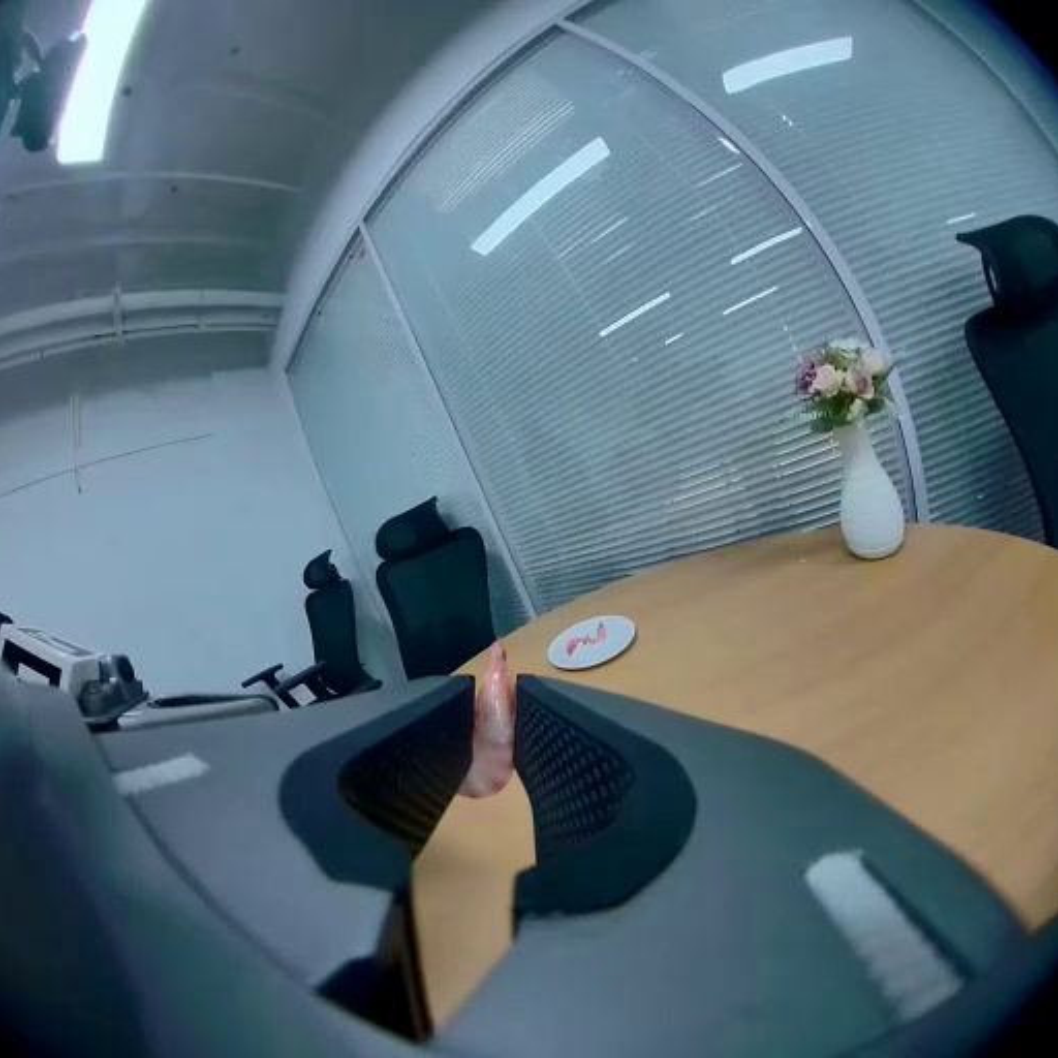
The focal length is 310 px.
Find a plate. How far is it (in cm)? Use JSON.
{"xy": [589, 645], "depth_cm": 48.9}
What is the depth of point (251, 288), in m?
1.599
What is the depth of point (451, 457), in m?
1.052
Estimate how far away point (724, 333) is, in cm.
50.4
